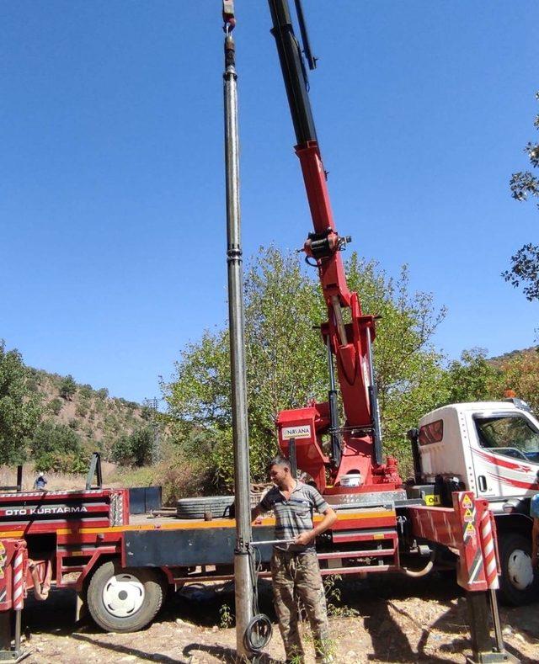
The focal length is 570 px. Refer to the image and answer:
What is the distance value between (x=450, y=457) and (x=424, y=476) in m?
1.25

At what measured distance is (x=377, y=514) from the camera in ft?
23.7

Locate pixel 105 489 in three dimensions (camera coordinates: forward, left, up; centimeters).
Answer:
(721, 207, -199)

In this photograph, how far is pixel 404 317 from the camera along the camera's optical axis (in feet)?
66.0

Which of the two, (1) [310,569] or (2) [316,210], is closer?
(1) [310,569]

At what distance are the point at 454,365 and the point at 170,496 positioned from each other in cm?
1588

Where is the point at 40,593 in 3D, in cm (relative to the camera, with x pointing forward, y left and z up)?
(690, 277, -317)

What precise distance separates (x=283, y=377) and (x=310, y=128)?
11291 millimetres

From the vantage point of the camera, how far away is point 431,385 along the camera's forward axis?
1930cm

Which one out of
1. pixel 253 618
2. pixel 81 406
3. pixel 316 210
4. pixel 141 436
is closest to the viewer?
pixel 253 618

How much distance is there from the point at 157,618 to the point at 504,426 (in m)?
5.47

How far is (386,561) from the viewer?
7.25 meters

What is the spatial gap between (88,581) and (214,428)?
41.9ft

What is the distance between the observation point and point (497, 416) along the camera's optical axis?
8.10 m

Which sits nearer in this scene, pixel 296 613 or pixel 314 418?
pixel 296 613

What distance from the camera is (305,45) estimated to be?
8.77 m

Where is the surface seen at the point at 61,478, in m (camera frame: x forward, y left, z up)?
(35.06, 12.81, -9.00)

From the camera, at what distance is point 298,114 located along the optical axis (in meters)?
8.64

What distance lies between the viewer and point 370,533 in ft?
23.5

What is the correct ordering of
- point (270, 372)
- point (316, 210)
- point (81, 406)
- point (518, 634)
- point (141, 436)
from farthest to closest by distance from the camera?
point (81, 406) → point (141, 436) → point (270, 372) → point (316, 210) → point (518, 634)

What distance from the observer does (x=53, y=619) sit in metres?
7.83

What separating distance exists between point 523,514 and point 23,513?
21.2 ft
